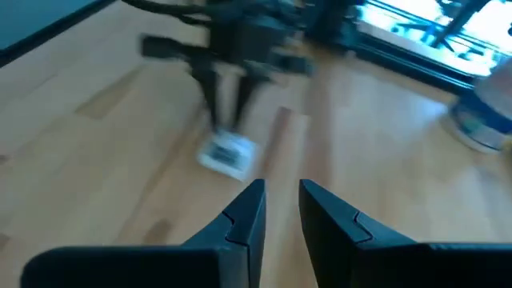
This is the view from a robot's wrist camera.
> For a two-finger grasp, how wide is the packet? Answer in a sentence.
The breadth of the packet is about 60 mm.
> Checking: how far is the jar near [484, 120] from the packet near [226, 154]? Answer in a sentence.
The vector from the jar to the packet has a length of 390 mm.
> Find the distance between the jar and the camera. Answer in a sentence.
Along the camera's viewing axis, the jar is 386 mm out.
